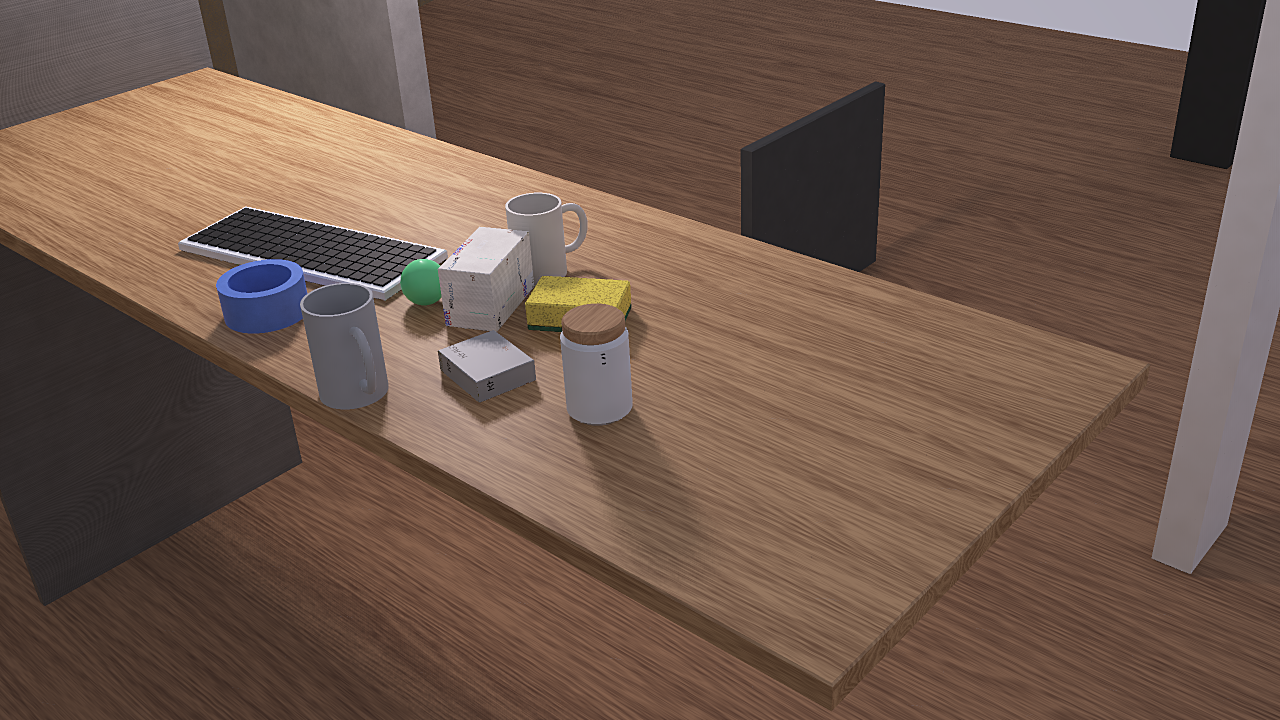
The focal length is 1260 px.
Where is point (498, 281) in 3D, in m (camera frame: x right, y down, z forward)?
(-0.165, -0.092, 1.469)

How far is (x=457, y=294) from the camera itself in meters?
1.472

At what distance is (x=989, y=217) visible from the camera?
3.901 m

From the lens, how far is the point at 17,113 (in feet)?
7.210

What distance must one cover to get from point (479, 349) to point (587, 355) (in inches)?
7.51

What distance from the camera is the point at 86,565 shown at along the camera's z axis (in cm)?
258.3

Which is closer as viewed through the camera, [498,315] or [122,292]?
[498,315]

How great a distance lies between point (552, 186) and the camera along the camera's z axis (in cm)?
185.3

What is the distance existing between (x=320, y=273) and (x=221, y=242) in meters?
0.186

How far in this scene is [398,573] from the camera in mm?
2575

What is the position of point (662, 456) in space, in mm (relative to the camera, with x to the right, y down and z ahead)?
(22, 96, 1251)

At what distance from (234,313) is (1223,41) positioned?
3.518m

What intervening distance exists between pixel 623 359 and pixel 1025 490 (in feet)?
1.338

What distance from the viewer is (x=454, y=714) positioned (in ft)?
7.337

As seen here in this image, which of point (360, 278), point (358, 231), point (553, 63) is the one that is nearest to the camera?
point (360, 278)

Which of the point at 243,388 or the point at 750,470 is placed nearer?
the point at 750,470

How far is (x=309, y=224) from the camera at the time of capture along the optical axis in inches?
68.30
